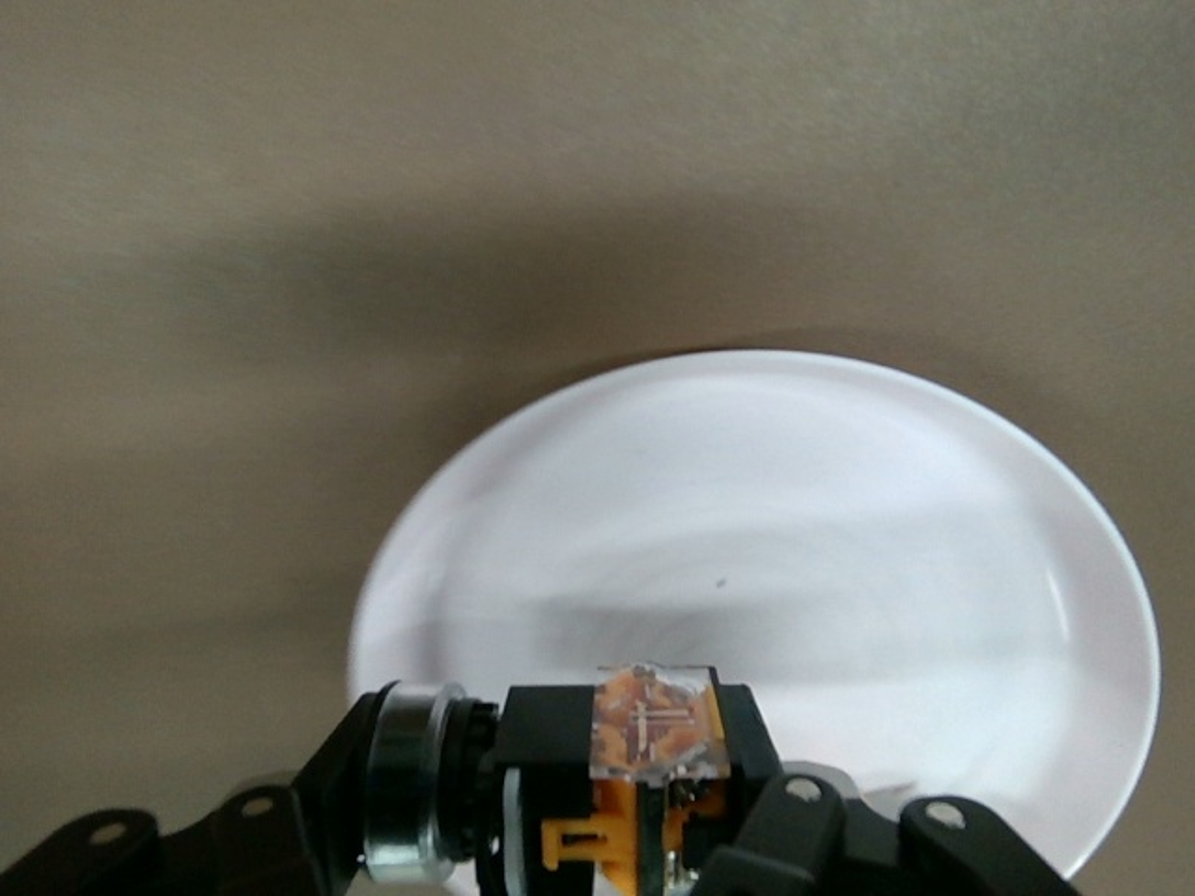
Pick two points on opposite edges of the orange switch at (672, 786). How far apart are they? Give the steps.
Actual span ≈ 2.4 cm
Edge pixels: (591, 754), (725, 808)
Span in the image = √((725 - 591)² + (808 - 754)²) = 144 px
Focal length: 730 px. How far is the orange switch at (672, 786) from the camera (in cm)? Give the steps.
Depth = focal length · actual span / span in the image = 730 · 2.4 / 144 = 12.2 cm
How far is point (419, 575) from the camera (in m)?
0.17
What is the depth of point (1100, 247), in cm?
14.2
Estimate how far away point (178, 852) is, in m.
0.11
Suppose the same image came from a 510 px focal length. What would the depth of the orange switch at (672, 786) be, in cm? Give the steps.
Depth = focal length · actual span / span in the image = 510 · 2.4 / 144 = 8.5 cm
